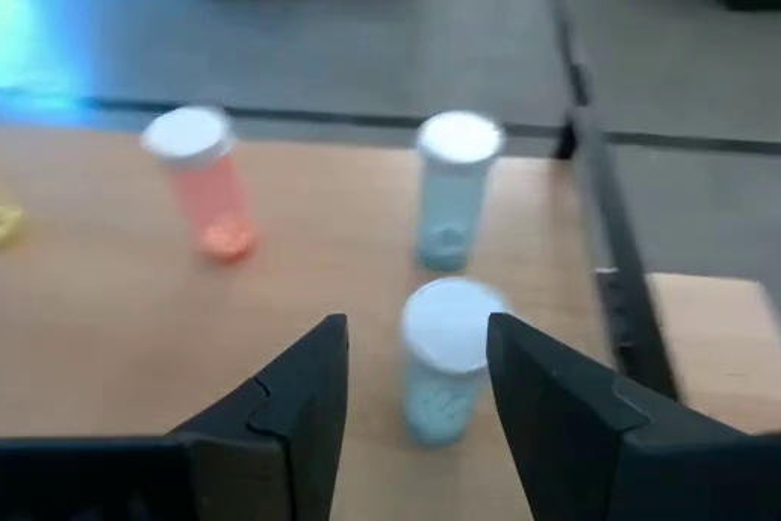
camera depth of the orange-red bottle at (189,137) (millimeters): 162
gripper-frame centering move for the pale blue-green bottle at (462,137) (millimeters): right: 17; up: 33
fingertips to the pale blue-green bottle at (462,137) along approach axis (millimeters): 71
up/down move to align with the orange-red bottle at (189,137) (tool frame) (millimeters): up: 33
